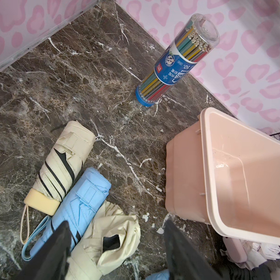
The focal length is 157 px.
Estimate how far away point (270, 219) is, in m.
0.37
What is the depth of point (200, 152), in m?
0.29
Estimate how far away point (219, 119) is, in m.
0.33
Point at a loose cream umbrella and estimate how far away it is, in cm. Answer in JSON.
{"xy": [106, 237], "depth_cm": 23.9}
